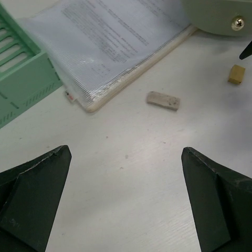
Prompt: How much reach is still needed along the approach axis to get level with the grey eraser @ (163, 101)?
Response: Approximately 17.7 cm

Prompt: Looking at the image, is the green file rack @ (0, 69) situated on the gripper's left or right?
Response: Left

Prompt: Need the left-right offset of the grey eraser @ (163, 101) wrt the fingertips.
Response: Right 5.6 cm

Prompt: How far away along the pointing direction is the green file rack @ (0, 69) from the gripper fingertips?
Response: Approximately 23.0 cm

